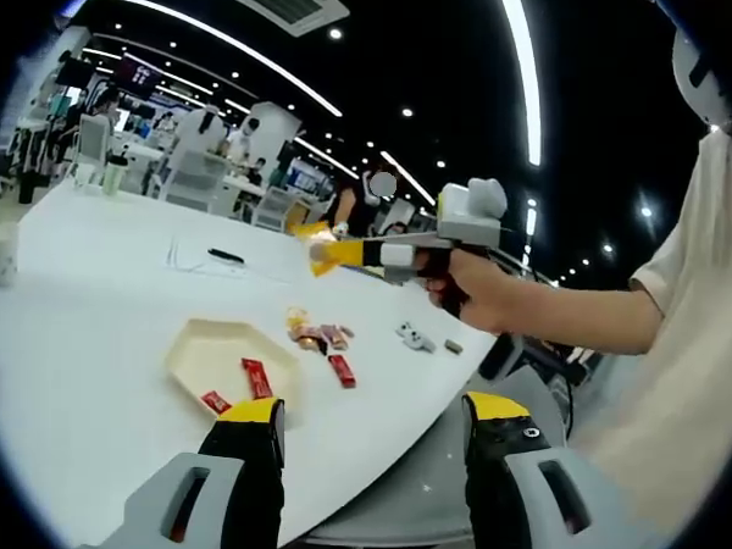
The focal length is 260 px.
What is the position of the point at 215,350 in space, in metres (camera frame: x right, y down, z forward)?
(-0.236, 0.118, 0.343)

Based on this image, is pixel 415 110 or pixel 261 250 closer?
pixel 261 250

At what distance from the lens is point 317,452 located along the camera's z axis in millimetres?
277

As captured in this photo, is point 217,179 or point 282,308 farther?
point 217,179

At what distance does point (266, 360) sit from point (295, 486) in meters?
0.226

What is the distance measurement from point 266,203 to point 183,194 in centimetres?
141.0

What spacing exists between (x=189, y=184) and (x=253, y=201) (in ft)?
4.886

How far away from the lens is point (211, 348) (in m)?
0.343

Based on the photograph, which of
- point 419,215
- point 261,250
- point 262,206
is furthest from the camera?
point 419,215

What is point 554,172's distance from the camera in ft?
8.834

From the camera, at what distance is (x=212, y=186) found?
1.671 meters

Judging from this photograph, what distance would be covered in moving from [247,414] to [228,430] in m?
0.013

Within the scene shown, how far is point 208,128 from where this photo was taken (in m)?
1.737

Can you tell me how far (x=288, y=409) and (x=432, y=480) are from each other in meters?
0.258

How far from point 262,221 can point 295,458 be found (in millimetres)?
3052

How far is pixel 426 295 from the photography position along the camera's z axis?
1.871m

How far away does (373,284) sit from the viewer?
1337 mm

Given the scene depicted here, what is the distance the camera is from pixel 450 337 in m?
1.132

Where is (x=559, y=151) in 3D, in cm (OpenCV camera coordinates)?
(236.4, -151.6, 224.2)

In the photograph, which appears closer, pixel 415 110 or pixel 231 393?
pixel 231 393

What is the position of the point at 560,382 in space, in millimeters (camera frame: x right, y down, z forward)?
(2008, 1106, 1933)

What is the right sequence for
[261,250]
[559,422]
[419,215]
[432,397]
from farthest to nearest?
[419,215] → [261,250] → [432,397] → [559,422]

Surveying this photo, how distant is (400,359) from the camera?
2.224 ft
